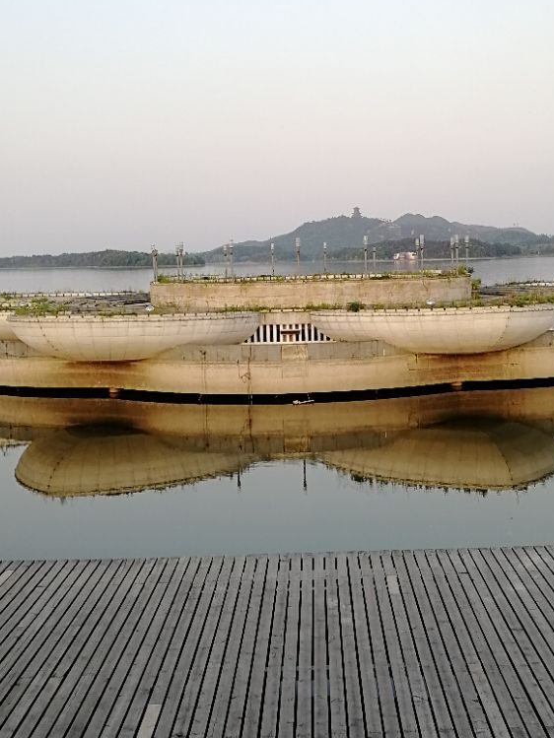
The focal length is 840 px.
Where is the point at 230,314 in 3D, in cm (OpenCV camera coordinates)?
(-184, -216, 3366)

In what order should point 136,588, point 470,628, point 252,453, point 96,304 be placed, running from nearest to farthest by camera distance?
point 470,628 → point 136,588 → point 252,453 → point 96,304

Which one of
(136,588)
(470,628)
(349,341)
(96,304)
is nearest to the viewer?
(470,628)

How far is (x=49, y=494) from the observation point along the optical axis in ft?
80.6

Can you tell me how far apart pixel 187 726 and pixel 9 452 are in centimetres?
2276

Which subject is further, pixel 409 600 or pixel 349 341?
pixel 349 341

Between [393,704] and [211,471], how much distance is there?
1754 centimetres

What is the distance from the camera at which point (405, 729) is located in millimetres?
8614

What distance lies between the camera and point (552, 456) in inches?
1032

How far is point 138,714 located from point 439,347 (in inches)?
992

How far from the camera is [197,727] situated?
8.84m

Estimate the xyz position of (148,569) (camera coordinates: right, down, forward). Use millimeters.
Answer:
(-2026, 3172, 13692)

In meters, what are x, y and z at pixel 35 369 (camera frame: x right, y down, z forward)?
(-10.39, -0.01, 37.31)

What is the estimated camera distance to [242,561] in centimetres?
1378

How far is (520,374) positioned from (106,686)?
28521mm

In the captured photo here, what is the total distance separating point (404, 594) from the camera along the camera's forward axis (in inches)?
476

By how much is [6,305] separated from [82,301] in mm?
7576

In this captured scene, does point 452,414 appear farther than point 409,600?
Yes

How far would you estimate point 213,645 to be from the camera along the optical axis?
35.4 ft

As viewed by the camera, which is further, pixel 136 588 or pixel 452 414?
pixel 452 414

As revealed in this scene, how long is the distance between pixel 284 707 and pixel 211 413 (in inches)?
977

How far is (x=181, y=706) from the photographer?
30.5ft

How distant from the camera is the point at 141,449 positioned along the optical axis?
29364 millimetres
